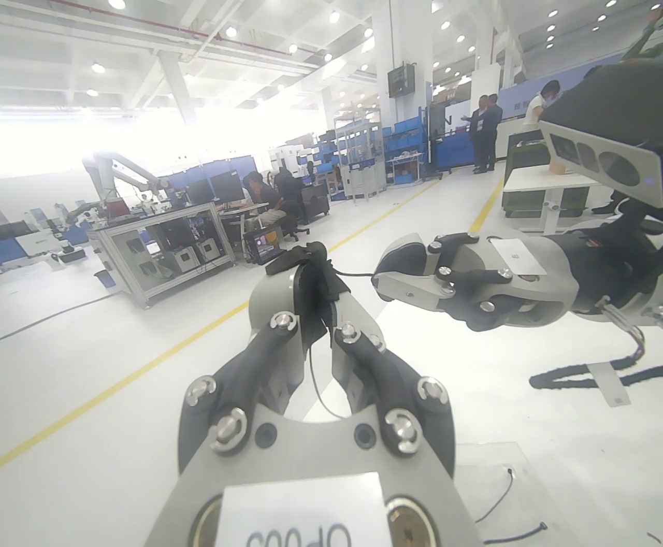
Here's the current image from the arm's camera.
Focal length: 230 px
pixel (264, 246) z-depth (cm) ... 312.9
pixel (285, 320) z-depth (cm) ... 9.3
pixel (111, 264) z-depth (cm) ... 248.4
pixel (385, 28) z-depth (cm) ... 470.2
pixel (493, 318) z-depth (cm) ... 15.5
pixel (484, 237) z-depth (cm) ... 18.5
